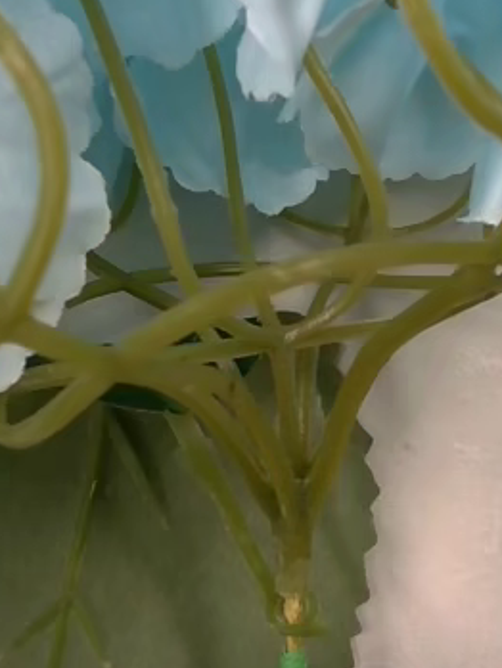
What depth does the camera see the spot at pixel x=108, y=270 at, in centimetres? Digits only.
11.9
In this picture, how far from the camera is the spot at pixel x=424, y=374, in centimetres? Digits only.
11.3
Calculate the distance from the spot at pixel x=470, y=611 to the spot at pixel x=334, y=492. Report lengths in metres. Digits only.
0.026
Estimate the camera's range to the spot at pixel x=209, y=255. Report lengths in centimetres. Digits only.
12.3
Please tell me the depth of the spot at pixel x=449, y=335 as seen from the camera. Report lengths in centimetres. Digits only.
11.4
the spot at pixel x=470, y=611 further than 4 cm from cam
Yes.
